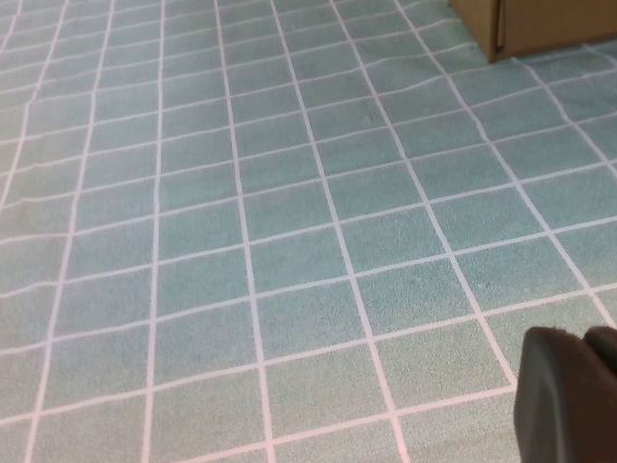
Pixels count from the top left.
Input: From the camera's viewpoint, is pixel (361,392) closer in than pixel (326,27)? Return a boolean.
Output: True
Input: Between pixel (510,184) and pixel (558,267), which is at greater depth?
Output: pixel (510,184)
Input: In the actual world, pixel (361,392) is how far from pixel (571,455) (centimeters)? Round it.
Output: 19
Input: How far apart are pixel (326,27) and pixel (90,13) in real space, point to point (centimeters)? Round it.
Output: 24
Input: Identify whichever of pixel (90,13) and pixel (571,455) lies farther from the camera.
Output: pixel (90,13)
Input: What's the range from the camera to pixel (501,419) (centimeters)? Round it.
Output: 24
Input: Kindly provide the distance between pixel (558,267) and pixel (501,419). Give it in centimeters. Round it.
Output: 8
